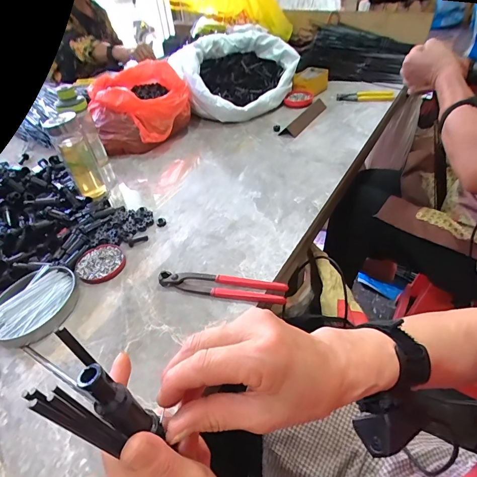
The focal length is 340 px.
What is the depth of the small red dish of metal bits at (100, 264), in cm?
59.8
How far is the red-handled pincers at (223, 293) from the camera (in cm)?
53.0
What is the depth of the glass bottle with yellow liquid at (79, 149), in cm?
68.5
